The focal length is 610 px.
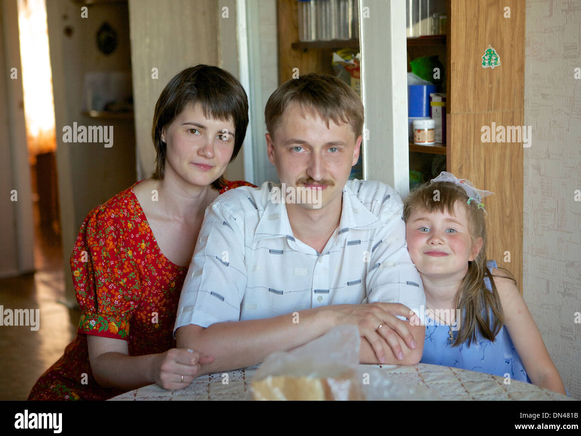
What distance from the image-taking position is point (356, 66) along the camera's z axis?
221 cm

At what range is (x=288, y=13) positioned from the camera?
2592 millimetres

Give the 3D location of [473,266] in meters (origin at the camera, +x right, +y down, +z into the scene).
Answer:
(0.47, 0.12, 1.58)

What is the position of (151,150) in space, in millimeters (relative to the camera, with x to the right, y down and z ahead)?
(-681, -331, 3001)

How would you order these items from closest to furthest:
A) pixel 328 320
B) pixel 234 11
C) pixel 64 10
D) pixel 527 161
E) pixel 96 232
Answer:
pixel 328 320 → pixel 96 232 → pixel 527 161 → pixel 234 11 → pixel 64 10

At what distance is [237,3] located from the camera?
2.65m

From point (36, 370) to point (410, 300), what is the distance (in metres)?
2.24

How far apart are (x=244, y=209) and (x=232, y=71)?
135cm

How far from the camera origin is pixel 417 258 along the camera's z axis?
151 cm

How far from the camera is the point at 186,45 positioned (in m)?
2.87

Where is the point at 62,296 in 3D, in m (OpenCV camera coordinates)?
(-1.48, 0.51, 3.99)

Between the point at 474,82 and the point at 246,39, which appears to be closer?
the point at 474,82

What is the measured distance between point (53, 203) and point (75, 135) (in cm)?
231

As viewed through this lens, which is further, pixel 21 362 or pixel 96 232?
pixel 21 362

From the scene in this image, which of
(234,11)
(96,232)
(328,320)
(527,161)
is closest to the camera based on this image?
(328,320)

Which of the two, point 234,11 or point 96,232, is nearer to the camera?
point 96,232

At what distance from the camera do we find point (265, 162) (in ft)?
8.97

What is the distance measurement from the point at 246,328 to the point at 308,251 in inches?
12.0

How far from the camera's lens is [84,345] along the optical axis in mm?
1751

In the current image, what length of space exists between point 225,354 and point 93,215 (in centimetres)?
63

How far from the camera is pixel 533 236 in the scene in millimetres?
1964

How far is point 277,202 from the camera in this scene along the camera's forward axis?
1541 mm
